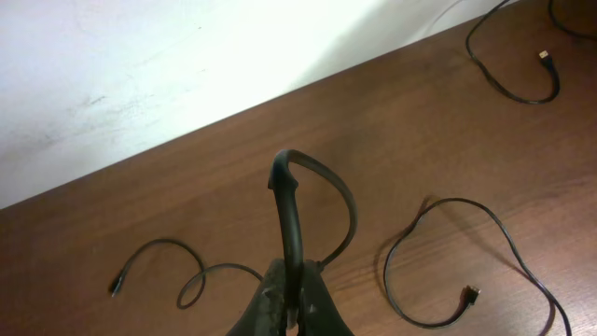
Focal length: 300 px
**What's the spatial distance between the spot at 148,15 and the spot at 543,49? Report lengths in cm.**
77.9 cm

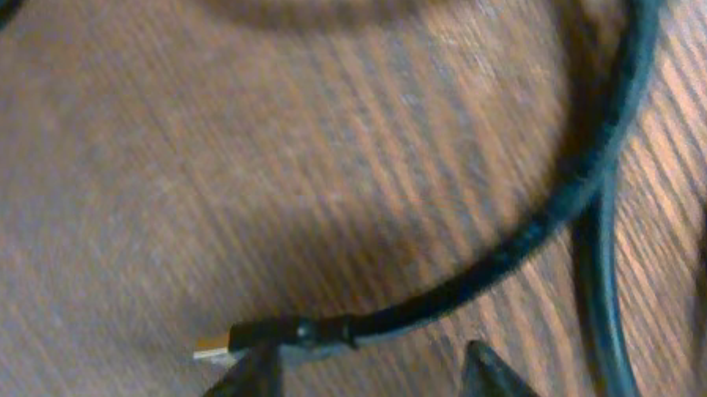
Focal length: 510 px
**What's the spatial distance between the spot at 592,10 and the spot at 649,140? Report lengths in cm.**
2.5 cm

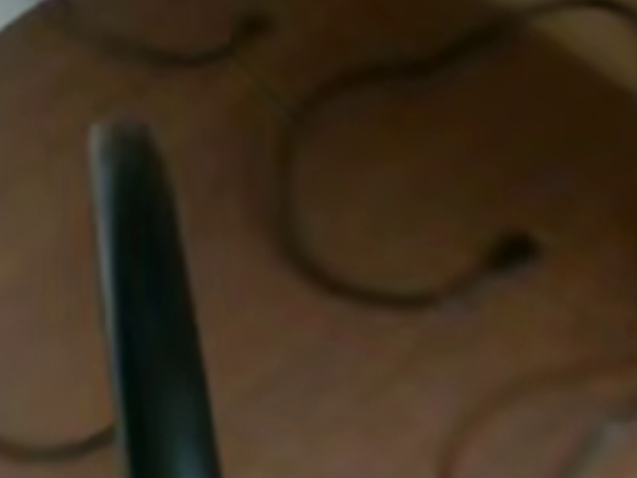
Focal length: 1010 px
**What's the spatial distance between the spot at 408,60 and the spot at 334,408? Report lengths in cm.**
22.6 cm

